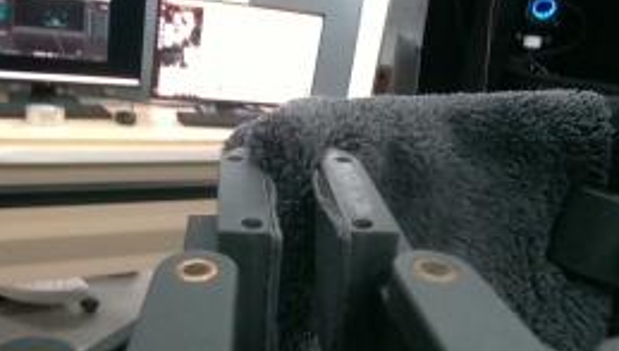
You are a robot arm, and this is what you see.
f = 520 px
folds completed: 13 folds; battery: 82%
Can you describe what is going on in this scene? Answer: A dark gripper with two jaws is in front of a fluffy grey cloth. In the background there is a light-coloured desk with two lit monitors on it. A blue ring of light glows in the dark area at the upper right.
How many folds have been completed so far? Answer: 13 folds have been completed.
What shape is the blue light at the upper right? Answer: A ring.
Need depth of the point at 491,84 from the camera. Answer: 5 feet
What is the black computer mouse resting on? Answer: The mouse is on the light-coloured desk.
